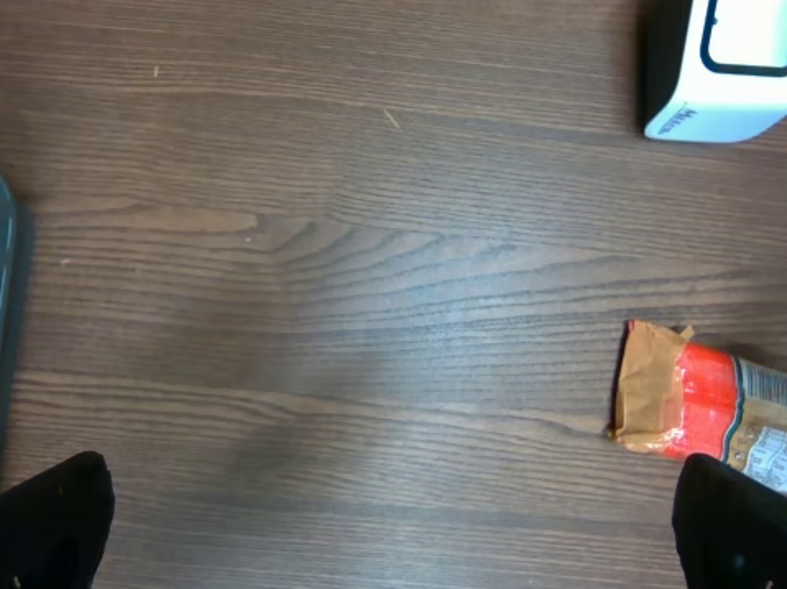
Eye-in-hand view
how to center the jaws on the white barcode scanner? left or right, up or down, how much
22.4 centimetres right and 6.7 centimetres up should do it.
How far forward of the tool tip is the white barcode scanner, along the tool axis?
Around 31.2 centimetres to go.
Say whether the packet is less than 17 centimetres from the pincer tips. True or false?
False.
